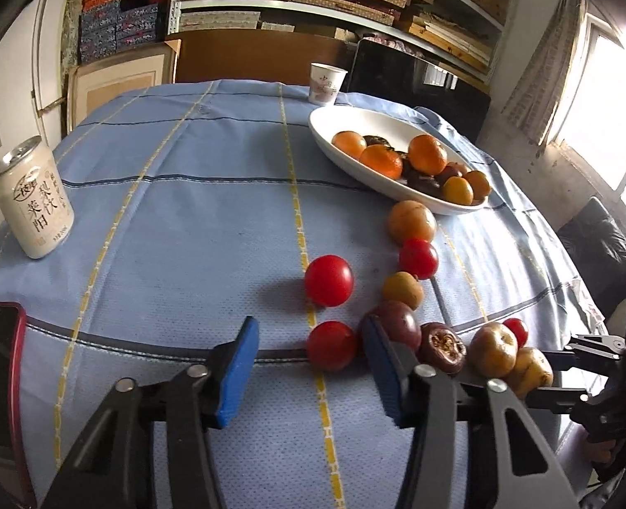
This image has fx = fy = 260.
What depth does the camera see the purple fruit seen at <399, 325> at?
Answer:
about 12.6 cm
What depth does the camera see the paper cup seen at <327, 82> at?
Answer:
about 40.6 cm
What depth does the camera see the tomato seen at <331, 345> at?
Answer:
about 12.1 cm
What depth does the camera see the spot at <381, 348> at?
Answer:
about 9.1 cm
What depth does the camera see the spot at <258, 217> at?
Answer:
about 20.0 cm
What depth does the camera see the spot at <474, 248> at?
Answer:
about 24.4 cm
